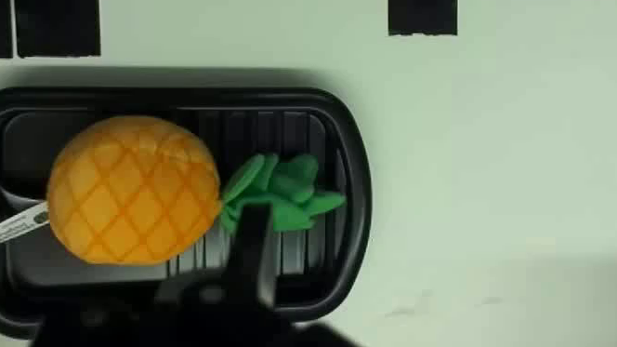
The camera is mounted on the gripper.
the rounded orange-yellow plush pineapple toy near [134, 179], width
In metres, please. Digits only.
0.091
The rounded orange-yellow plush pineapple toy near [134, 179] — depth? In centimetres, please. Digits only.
36.3
